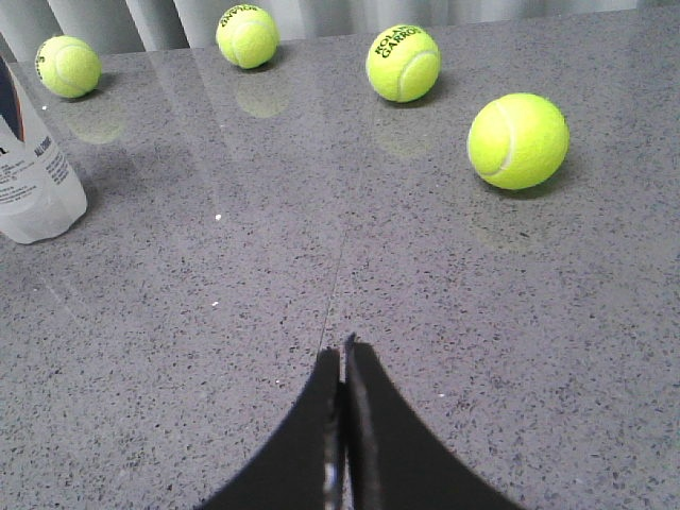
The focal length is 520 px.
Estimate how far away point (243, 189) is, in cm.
44.2
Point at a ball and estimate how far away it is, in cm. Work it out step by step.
Pixel: (517, 138)
Endpoints: (468, 141), (568, 141)
Size in pixels = 568 − 468 = 100 px
Physical size ≈ 6.6 cm
Distance from the camera = focal length × physical size / size in pixels = 520 × 6.6 / 100 = 34.3 cm
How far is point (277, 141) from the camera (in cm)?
48.9
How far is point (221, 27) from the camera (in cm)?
57.7
